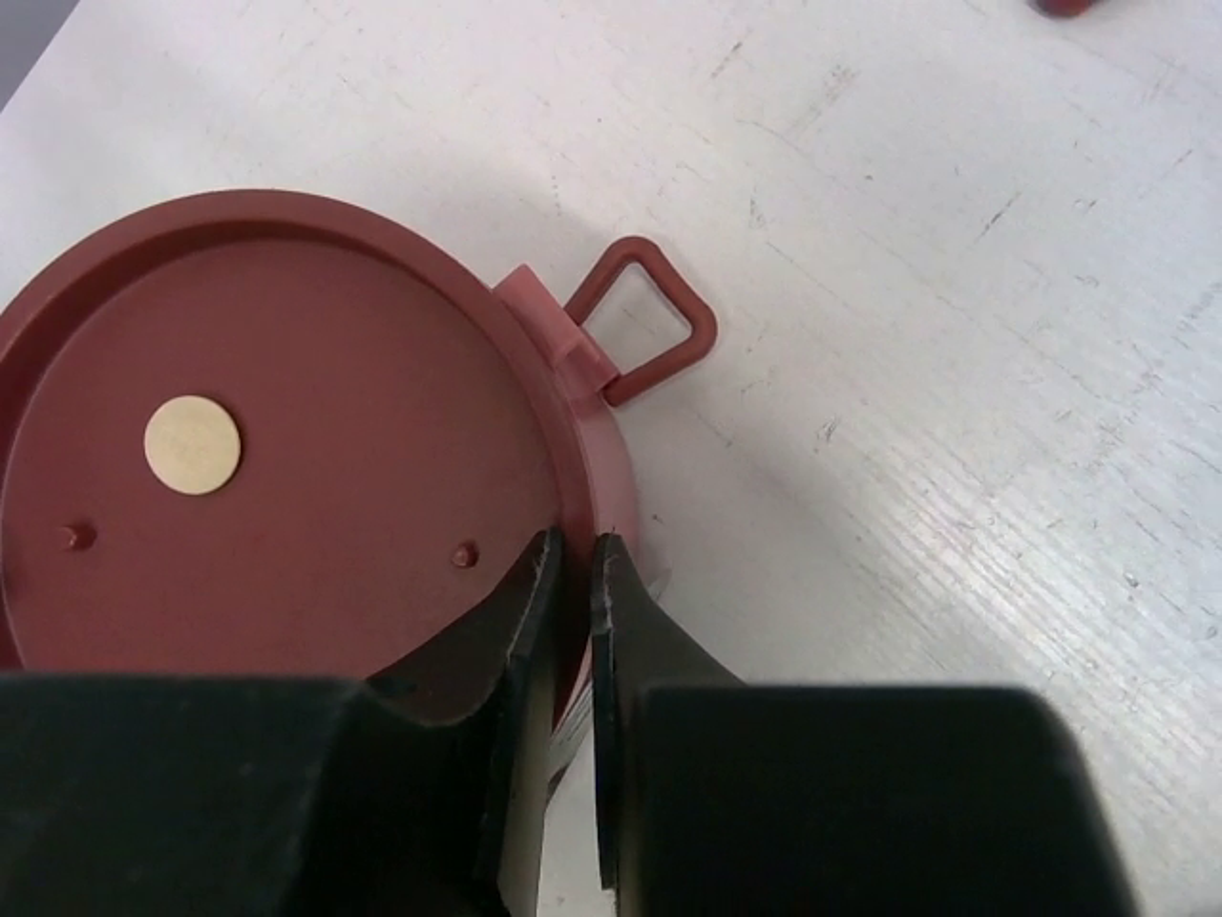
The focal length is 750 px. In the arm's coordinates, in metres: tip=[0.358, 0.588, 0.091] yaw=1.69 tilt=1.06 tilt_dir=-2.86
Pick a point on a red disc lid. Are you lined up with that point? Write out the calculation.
Red disc lid: at (396, 449)
Where the gripper would land if lowered straight down: (651, 561)
Offset right in the picture ≈ -0.036 m
Offset up in the picture ≈ 0.020 m
Picture right, in the arm's axes = (cos(yaw), sin(yaw)) = (cos(1.69), sin(1.69)) = (-0.119, 0.993)
Picture up, in the arm's axes = (-sin(yaw), cos(yaw)) = (-0.993, -0.119)
Move = offset right · picture right + offset up · picture up = -0.036 · (-0.119, 0.993) + 0.020 · (-0.993, -0.119) = (-0.016, -0.038) m
Target = tip + move = (0.358, 0.588) + (-0.016, -0.038) = (0.342, 0.550) m
Length of the move = √((-0.016)² + (-0.038)²) = 0.041 m
Lined up (within 0.02 m)? 0.041 ≥ 0.02, so no
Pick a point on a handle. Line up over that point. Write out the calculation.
Handle: at (634, 249)
Where the gripper would land if lowered straight down: (651, 561)
Offset right in the picture ≈ -0.003 m
Offset up in the picture ≈ 0.089 m
Picture right, in the arm's axes = (cos(yaw), sin(yaw)) = (cos(1.69), sin(1.69)) = (-0.119, 0.993)
Picture up, in the arm's axes = (-sin(yaw), cos(yaw)) = (-0.993, -0.119)
Move = offset right · picture right + offset up · picture up = -0.003 · (-0.119, 0.993) + 0.089 · (-0.993, -0.119) = (-0.088, -0.014) m
Target = tip + move = (0.358, 0.588) + (-0.088, -0.014) = (0.270, 0.574) m
Length of the move = √((-0.088)² + (-0.014)²) = 0.089 m
Lined up before the move (within 0.02 m)? 0.089 ≥ 0.02, so no
